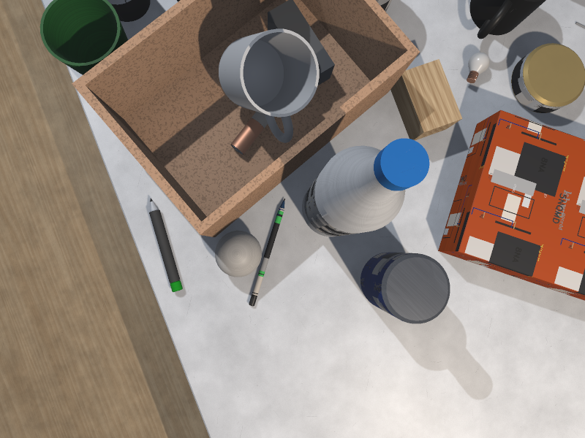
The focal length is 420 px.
Of the two, the bottle at pixel (363,187) and the battery at pixel (249,133), the one nearest the camera is the bottle.
The nearer to the camera, of the can at pixel (406,285) and the bulb at pixel (477,66), is the can.
In this image, the depth of pixel (315,79) is roughly 44.0 cm.
